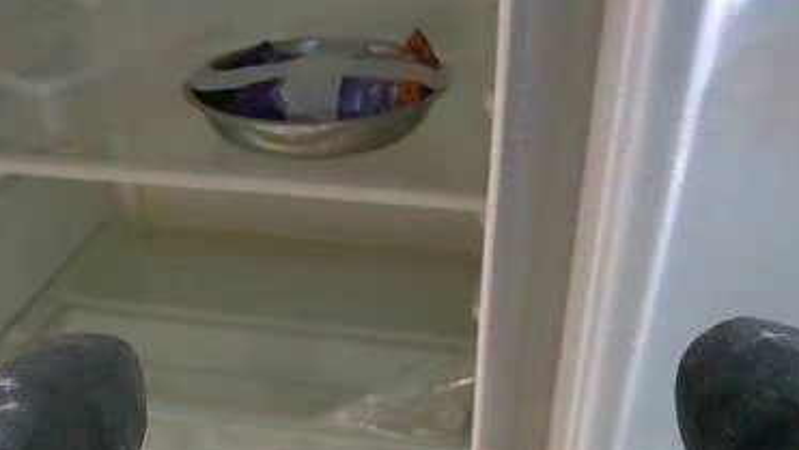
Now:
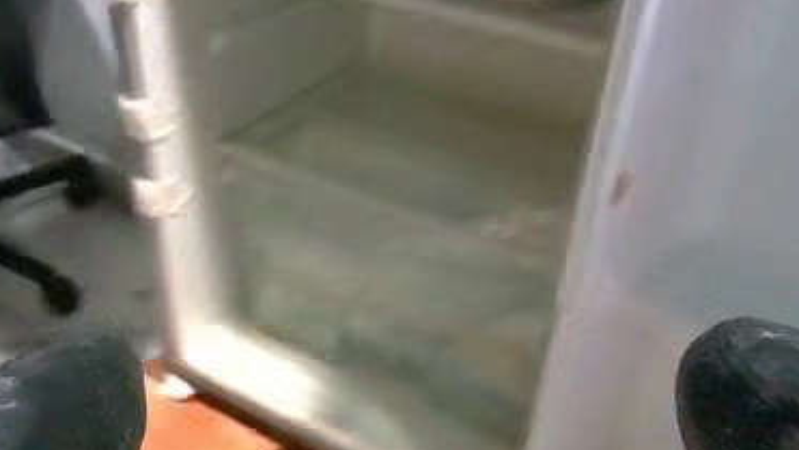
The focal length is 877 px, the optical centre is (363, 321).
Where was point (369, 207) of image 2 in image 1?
[181, 416]
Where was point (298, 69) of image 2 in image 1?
[41, 254]
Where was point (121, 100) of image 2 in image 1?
out of view
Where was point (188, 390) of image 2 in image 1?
out of view
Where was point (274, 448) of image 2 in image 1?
out of view
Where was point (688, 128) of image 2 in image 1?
[673, 370]
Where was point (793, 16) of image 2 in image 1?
out of view
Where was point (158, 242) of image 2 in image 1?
out of view
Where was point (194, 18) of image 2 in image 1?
out of view
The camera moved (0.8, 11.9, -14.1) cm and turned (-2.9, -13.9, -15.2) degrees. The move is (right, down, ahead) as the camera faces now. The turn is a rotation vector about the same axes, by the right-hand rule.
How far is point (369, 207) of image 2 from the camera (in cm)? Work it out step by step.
Match in image 1: (181, 416)
Lens distortion: small
Corrected for the turn = (181, 416) rotated by (2.9, 13.9, 15.2) degrees = (382, 348)
Shift in y = 348 - 207 = 141 px
Pixels from centre = 348 - 321 = 27 px
Depth = (focal length * move down - pixels from centre * move ahead) / shift = (877 * 11.9 - 27 * (-14.1)) / 141 = (10436.3 - (-380.7)) / 141 = 10817 / 141 = 76.7 cm
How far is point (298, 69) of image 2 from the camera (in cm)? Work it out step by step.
Match in image 1: (41, 254)
Lens distortion: small
Corrected for the turn = (41, 254) rotated by (2.9, 13.9, 15.2) degrees = (296, 163)
Shift in y = 163 - 69 = 94 px
Pixels from centre = 163 - 321 = -158 px
Depth = (focal length * move down - pixels from centre * move ahead) / shift = (877 * 11.9 - (-158) * (-14.1)) / 94 = (10436.3 - 2227.8) / 94 = 8208.5 / 94 = 87.3 cm
